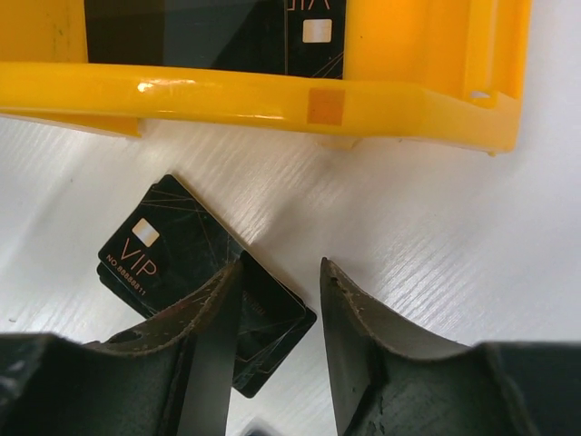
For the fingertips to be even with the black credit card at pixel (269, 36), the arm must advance 6 centimetres.
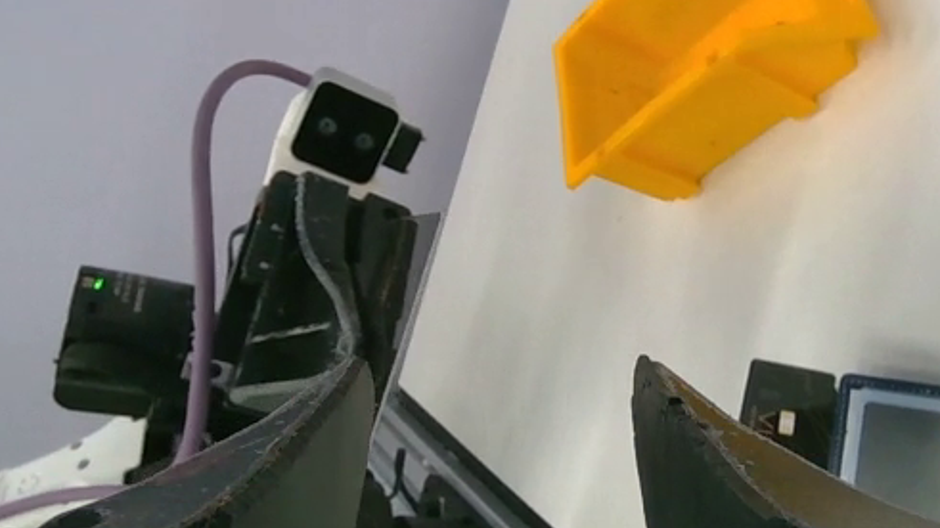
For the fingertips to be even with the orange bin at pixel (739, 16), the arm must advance 35 centimetres.
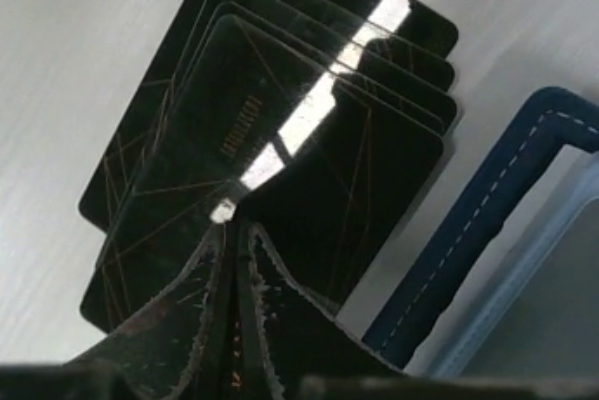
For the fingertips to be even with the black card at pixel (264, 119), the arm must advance 2 centimetres.
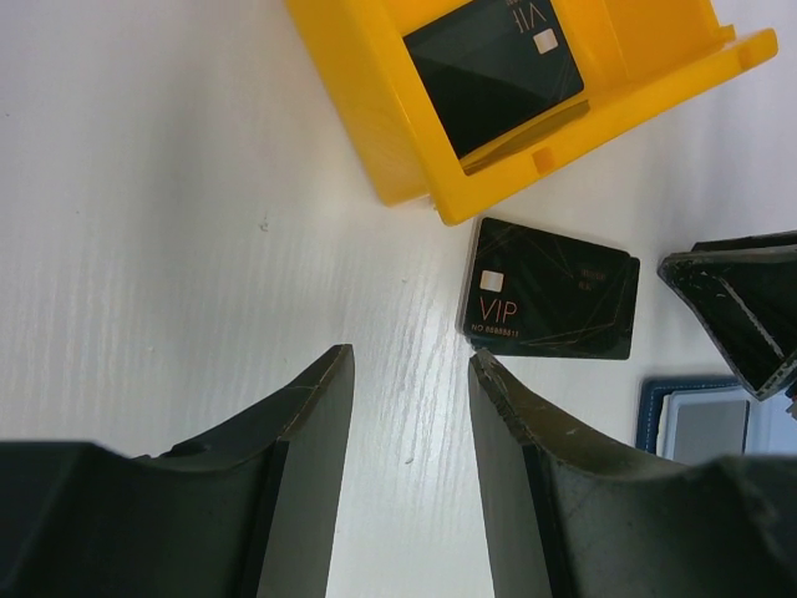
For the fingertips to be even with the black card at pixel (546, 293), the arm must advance 7 centimetres.
